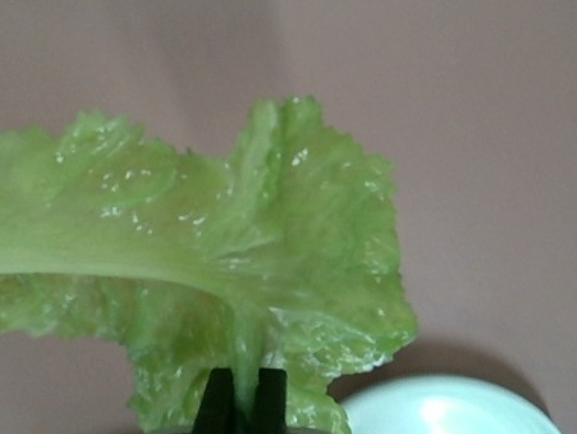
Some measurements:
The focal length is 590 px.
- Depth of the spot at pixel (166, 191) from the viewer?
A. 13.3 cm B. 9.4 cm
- A. 13.3 cm
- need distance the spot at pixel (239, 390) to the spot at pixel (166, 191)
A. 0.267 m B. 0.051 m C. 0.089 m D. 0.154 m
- B. 0.051 m
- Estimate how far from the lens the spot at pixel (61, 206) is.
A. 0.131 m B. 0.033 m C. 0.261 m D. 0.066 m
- A. 0.131 m
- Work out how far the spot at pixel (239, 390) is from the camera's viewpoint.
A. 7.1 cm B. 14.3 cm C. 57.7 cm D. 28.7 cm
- B. 14.3 cm
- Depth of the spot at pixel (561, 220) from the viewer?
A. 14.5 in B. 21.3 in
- A. 14.5 in
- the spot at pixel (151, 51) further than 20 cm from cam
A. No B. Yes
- B. Yes
